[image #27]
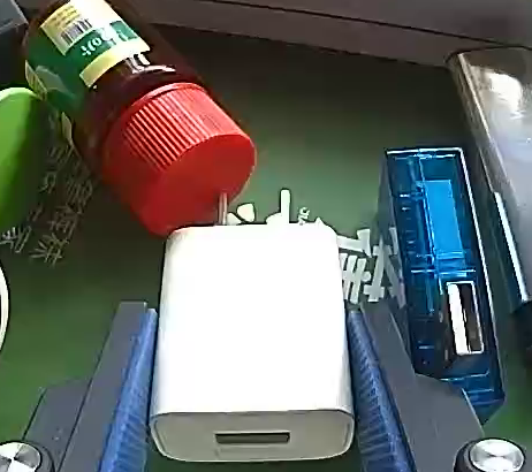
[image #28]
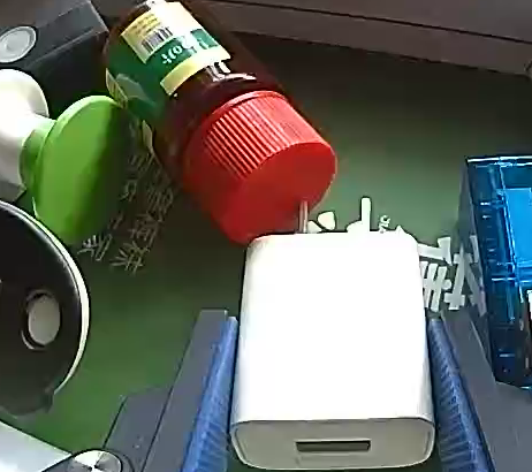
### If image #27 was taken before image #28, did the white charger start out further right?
no

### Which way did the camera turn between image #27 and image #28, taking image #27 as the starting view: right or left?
left

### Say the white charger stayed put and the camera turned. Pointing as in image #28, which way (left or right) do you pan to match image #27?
right

